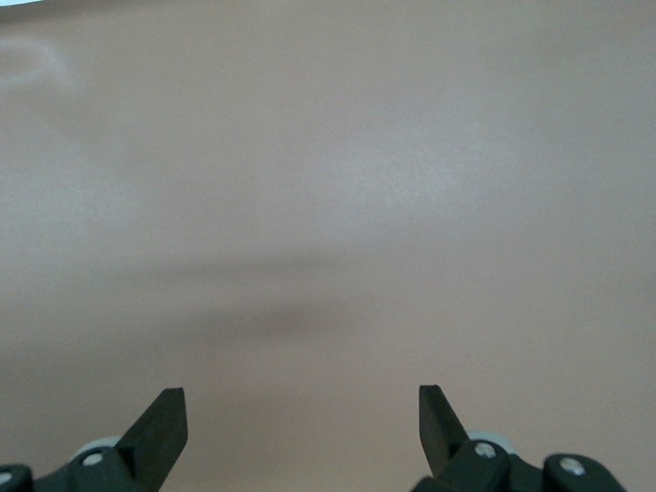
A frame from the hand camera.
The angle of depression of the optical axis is 84 deg.
